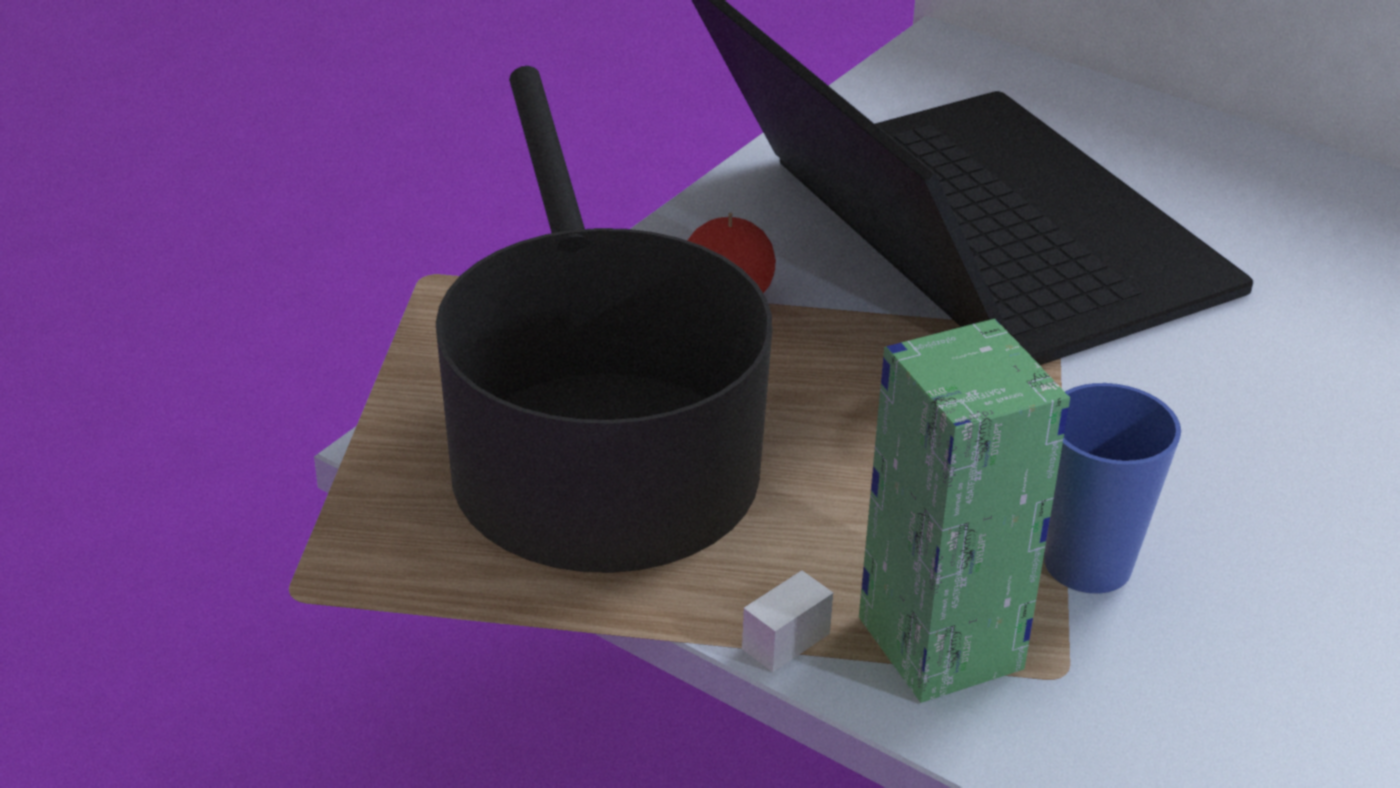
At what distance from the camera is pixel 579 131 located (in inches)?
114.35

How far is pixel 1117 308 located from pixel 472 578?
1.652 feet

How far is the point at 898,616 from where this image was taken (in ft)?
3.641

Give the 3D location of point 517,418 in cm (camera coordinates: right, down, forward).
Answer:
(-10.2, 1.4, 112.9)

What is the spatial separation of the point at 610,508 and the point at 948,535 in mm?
216

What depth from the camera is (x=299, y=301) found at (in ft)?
8.371

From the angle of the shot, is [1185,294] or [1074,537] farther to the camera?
[1185,294]

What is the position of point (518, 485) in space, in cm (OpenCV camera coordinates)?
(-10.5, 5.3, 116.2)

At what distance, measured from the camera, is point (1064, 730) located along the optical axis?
1.097 metres

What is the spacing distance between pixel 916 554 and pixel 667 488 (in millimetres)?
164

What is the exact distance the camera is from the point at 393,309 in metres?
2.542

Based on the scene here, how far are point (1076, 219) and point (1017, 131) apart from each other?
0.429 ft

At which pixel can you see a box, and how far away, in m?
[959,506], 1.027 m

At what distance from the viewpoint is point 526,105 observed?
135.4cm

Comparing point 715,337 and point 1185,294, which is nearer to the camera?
point 715,337

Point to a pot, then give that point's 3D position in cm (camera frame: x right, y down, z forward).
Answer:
(601, 361), at (-6.5, -2.2, 133.2)

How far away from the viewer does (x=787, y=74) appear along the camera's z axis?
1.334 m

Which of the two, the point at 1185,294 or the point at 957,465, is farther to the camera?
the point at 1185,294

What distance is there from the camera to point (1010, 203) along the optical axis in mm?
1501
